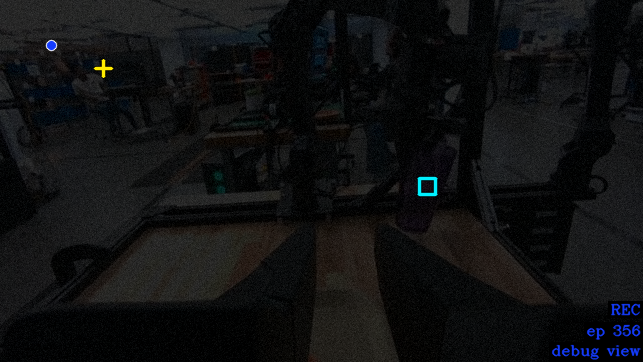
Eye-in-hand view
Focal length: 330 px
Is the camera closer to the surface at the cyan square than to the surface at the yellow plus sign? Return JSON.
{"result": true}

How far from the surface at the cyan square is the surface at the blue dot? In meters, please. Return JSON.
{"result_m": 6.25}

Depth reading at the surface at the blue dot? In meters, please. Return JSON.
{"result_m": 4.74}

